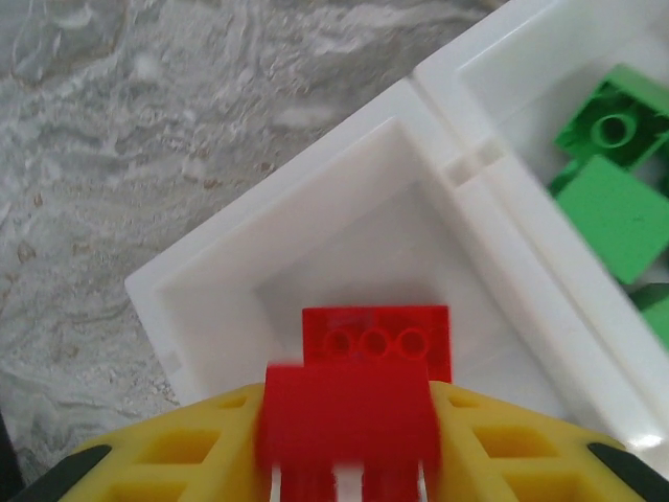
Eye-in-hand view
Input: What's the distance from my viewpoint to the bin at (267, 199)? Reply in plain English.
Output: I'd estimate 0.133 meters.
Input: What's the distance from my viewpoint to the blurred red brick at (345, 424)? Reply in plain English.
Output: I'd estimate 0.074 meters.
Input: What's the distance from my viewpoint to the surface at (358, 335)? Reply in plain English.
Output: I'd estimate 0.178 meters.
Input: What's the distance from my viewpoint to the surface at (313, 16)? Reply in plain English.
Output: I'd estimate 0.223 meters.
